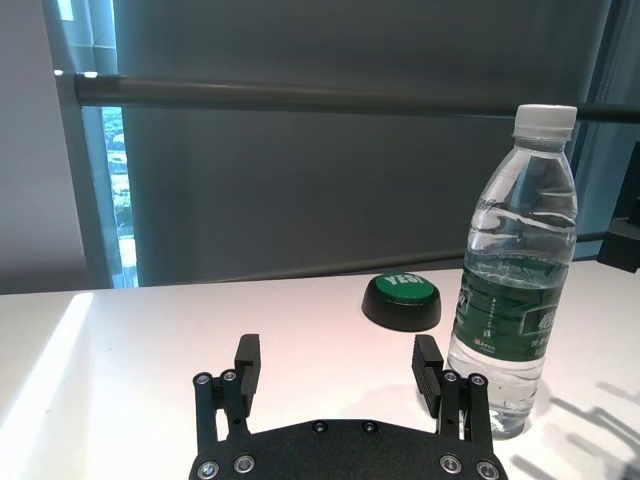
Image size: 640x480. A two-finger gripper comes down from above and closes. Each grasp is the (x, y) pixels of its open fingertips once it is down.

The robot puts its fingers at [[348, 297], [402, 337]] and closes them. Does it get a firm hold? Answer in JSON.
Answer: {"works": false, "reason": "slips"}

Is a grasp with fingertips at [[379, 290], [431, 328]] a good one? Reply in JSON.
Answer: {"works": true}

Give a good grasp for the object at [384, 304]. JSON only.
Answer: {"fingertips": [[359, 301], [443, 314]]}

